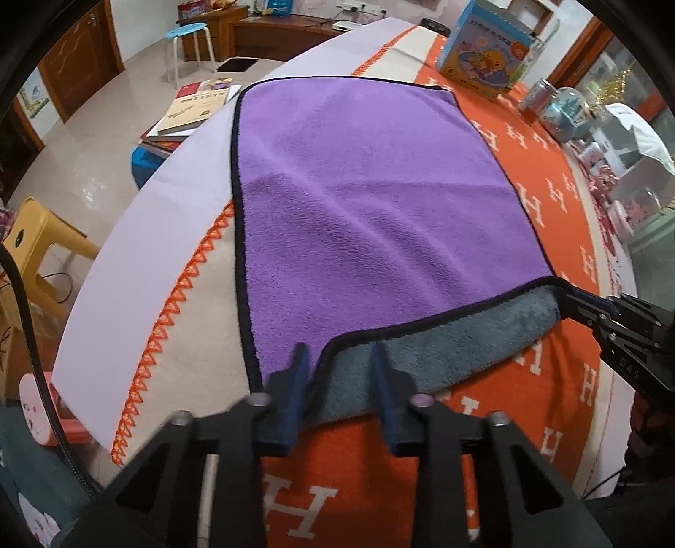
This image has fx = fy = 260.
**Question:** What distance separates the towel near (371, 219) from the camera? Give it in millimeters. Answer in JSON.
**Answer:** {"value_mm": 176}

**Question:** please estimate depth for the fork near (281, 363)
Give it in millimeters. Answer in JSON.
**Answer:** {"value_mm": null}

